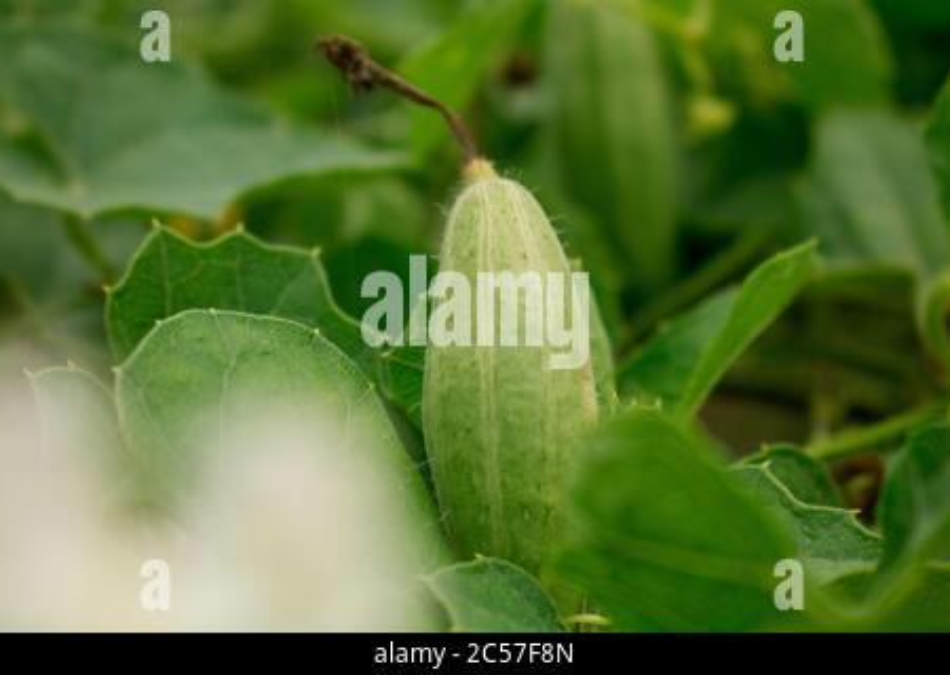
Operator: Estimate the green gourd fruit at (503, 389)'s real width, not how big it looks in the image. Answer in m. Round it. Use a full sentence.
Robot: To fit around the green gourd fruit at (503, 389), the fingers should spread 0.04 m.
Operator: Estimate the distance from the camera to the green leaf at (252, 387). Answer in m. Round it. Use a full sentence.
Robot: Measured from the camera, the green leaf at (252, 387) is 0.54 m away.
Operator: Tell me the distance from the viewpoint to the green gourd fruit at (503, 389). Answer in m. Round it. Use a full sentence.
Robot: The depth of the green gourd fruit at (503, 389) is 0.54 m.
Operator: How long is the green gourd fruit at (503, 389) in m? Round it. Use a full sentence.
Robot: The object referred to as the green gourd fruit at (503, 389) is roughly 0.08 m long.
